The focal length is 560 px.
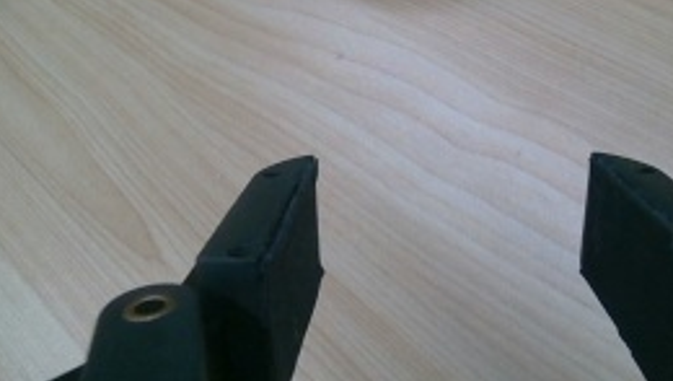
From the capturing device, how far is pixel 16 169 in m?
0.257

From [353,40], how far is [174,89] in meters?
0.083

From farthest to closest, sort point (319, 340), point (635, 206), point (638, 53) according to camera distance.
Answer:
point (638, 53) → point (319, 340) → point (635, 206)

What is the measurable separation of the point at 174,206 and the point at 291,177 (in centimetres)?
15.0

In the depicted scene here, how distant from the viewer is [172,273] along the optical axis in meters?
0.220

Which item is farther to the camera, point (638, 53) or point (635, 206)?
point (638, 53)

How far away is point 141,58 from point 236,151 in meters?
0.077

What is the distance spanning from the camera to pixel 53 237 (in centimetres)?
23.8

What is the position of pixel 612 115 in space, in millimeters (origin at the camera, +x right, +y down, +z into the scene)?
(110, -30, 212)

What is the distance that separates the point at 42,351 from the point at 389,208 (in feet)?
0.437

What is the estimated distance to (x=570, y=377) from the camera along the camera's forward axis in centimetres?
17.5

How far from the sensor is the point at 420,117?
0.751ft

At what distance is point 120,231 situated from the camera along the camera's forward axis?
233mm

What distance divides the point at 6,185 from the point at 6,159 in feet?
0.046

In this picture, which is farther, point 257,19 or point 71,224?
point 257,19

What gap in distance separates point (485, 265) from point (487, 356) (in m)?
0.031

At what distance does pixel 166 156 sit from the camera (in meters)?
0.245

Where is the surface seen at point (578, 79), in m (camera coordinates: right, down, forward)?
(0.101, -0.046, 0.222)

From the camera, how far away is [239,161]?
9.30 inches

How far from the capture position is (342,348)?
0.195m

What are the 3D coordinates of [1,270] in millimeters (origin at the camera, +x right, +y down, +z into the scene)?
(-128, 30, 235)

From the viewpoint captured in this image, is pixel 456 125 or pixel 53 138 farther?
pixel 53 138

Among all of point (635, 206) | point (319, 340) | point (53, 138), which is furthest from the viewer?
point (53, 138)
